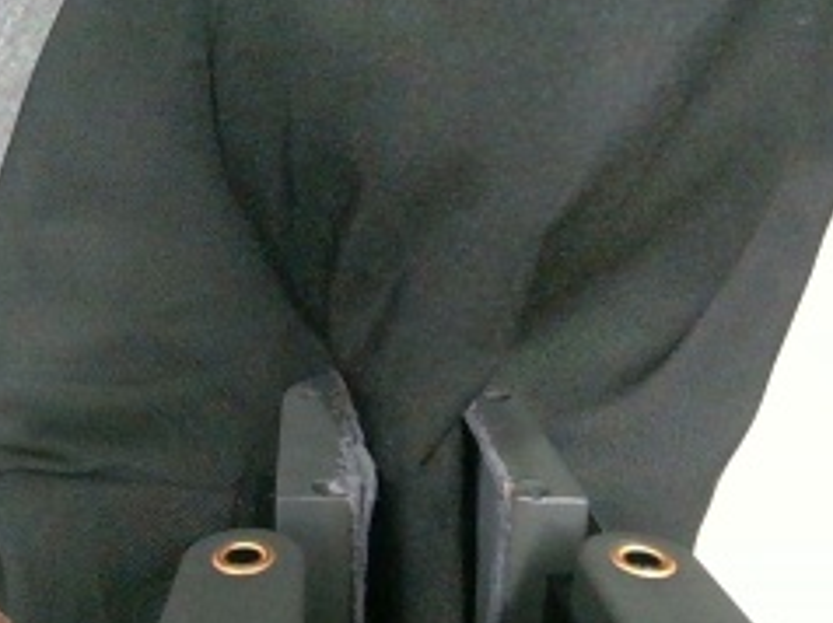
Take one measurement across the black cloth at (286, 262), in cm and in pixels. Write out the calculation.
Actual size ≈ 16.0 cm
Endpoints: (3, 161), (745, 426)
Apparent size = √((745 - 3)² + (426 - 161)²) = 788 px
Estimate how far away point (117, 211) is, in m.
0.144
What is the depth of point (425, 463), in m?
0.091
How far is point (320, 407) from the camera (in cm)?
9.6
